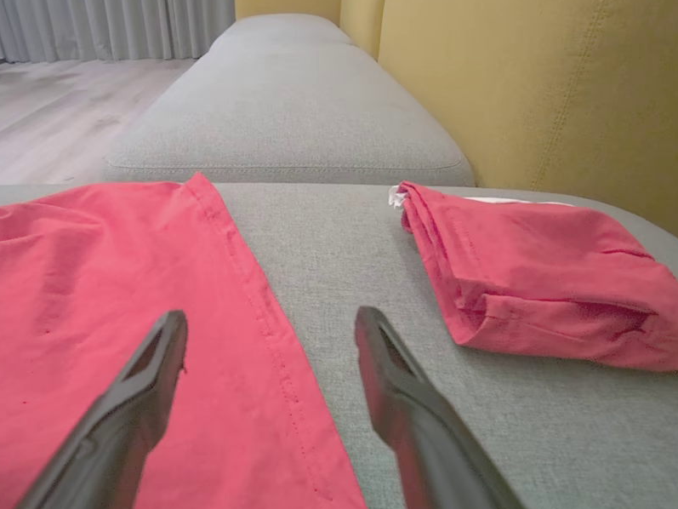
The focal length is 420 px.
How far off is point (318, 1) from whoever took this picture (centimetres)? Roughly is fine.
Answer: 246 cm
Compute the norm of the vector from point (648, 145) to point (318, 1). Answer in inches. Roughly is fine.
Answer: 93 in
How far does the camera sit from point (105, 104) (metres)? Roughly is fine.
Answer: 2.08 m
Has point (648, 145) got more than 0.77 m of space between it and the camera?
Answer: No
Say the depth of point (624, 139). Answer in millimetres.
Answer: 537 mm
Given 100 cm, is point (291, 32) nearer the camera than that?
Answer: No
